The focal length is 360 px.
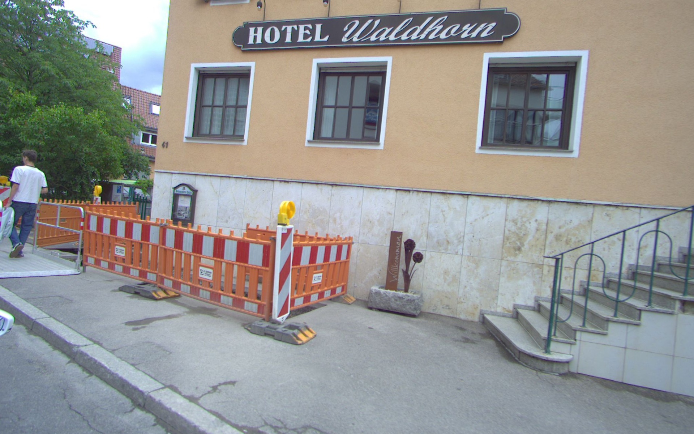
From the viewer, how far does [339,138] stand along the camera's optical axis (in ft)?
22.6

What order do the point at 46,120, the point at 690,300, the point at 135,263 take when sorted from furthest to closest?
the point at 46,120
the point at 135,263
the point at 690,300

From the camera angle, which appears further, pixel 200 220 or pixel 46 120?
pixel 46 120

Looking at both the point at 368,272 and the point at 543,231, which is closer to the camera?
the point at 543,231

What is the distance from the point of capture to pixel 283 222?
6.82 metres

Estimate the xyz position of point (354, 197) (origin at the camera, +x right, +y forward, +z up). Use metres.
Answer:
(0.10, 6.57, 0.51)

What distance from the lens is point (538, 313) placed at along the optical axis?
5.68 m

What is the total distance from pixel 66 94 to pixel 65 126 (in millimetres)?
6586

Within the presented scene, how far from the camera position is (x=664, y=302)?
4.10m

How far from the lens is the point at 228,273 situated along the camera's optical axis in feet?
23.5

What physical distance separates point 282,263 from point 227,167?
390 centimetres

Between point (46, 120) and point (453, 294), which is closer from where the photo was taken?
point (453, 294)

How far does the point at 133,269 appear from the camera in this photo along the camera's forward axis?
724 cm

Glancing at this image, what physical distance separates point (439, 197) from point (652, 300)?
3110 millimetres

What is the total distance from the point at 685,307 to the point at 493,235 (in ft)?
8.15

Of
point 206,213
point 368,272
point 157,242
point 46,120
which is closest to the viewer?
point 157,242

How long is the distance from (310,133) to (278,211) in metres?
1.57

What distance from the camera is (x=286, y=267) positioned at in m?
4.17

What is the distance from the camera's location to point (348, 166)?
6594 millimetres

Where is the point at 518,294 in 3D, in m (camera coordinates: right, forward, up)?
(2.76, 5.80, -1.07)

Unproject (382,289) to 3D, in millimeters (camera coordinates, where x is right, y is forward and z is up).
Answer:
(554, 5887, -1005)

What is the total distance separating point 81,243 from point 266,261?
7665mm

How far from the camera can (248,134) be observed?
23.5ft
